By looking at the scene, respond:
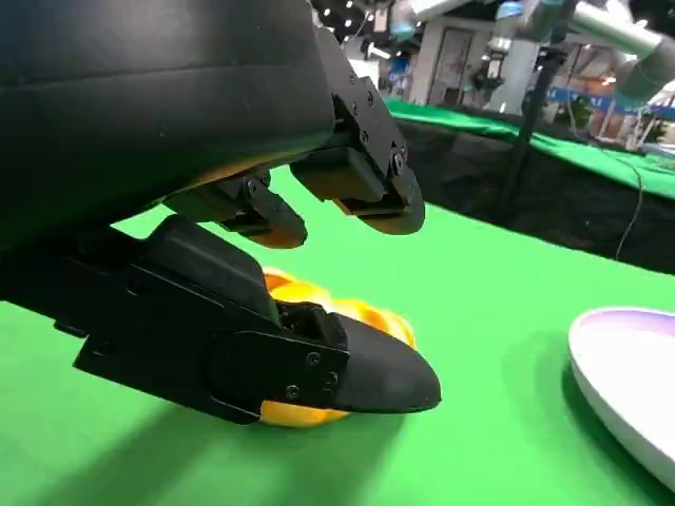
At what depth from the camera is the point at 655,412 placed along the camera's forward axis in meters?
0.222

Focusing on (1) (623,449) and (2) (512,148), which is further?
(2) (512,148)

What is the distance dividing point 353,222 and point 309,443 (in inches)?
12.54

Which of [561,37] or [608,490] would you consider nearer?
[608,490]

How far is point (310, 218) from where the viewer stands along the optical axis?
45.1 centimetres

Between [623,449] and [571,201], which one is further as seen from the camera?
[571,201]

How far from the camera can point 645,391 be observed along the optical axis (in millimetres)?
239

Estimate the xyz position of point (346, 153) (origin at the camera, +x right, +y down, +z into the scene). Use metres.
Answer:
(0.001, -0.027, 0.111)

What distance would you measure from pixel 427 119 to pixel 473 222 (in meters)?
0.424

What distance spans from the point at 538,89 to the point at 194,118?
885 millimetres

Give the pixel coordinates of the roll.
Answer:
(302, 292)

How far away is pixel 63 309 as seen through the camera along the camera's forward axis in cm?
7.7

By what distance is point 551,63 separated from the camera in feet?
2.522

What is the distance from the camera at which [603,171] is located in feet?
2.558

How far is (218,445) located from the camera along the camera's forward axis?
161 mm

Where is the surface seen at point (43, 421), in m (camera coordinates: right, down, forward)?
(-0.115, 0.064, 0.157)

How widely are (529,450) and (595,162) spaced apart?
30.82 inches

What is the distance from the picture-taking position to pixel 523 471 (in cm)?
17.5
